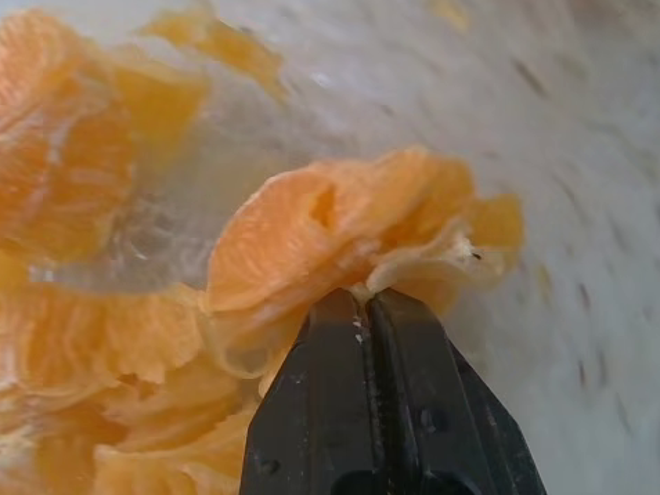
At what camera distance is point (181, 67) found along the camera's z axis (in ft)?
0.39

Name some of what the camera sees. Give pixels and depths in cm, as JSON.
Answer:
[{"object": "orange segments", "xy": [20, 177], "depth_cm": 10.8}]

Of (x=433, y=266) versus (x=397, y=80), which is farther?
(x=397, y=80)

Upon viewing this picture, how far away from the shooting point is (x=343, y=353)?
7.8cm

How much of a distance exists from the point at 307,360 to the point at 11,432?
0.223ft

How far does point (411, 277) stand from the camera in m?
0.09

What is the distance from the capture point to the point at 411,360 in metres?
0.07

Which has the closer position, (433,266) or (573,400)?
(433,266)

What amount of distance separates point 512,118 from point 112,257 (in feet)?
0.32

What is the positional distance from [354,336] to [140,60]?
0.08 m

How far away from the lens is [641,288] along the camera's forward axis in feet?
0.39

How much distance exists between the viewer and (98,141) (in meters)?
0.11

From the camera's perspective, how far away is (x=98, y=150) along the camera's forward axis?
0.370 ft

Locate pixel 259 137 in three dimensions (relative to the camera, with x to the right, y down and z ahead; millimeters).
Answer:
(-17, -25, 127)

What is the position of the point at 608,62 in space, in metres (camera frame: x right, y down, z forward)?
(0.059, -0.039, 0.119)

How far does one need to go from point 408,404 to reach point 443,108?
0.08 m

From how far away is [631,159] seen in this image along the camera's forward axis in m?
0.12
